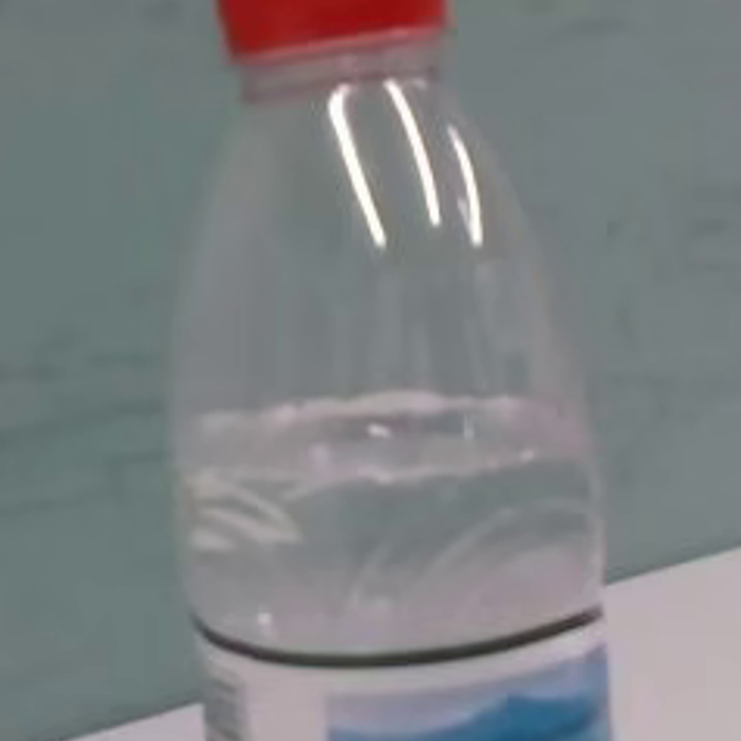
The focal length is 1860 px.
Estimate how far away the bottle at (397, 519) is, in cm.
26.3
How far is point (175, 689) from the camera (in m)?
0.613
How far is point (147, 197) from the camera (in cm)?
57.8
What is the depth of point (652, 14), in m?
0.665
